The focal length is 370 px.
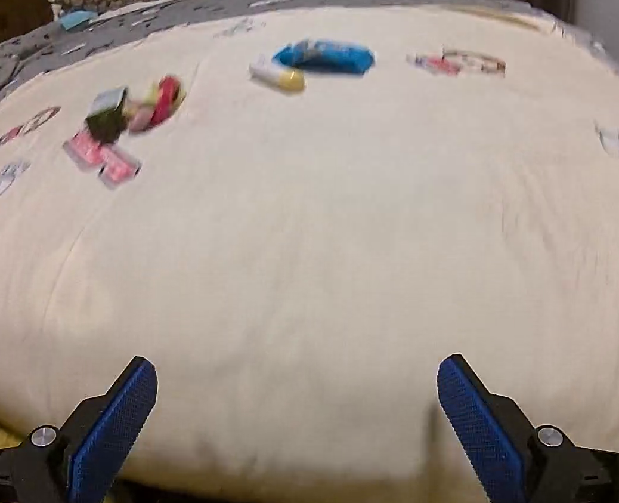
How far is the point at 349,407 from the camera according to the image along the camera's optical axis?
13.4 cm

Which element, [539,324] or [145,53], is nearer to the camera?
[539,324]

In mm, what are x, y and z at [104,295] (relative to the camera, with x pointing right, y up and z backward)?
(-106, -22, -168)

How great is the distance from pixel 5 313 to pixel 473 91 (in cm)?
40.2

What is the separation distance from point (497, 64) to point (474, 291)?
1.083 feet

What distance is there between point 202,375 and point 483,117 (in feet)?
0.860

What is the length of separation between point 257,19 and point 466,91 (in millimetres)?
418

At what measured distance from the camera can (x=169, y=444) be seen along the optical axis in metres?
0.139

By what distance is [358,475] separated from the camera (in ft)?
0.412

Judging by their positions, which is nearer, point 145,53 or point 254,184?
point 254,184

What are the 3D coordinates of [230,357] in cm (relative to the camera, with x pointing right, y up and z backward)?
(-3.3, -4.4, -14.7)

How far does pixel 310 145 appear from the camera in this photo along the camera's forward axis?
0.777ft

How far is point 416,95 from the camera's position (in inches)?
11.05

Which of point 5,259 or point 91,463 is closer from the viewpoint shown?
point 91,463

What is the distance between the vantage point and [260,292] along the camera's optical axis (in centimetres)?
16.1

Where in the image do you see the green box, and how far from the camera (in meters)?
[108, 116], 0.269 meters

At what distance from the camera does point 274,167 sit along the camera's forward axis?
0.222m

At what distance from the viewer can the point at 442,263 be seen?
0.160m

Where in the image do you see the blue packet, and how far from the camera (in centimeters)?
[325, 56], 31.9 centimeters
